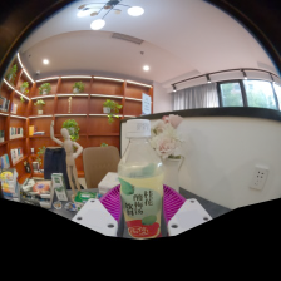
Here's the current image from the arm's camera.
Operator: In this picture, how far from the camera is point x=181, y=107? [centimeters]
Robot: Around 260.2 centimeters.
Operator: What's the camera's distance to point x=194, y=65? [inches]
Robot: 59.5 inches from the camera.
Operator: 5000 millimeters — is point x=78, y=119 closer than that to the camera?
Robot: yes
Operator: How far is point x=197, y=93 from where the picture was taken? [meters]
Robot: About 2.132 meters.
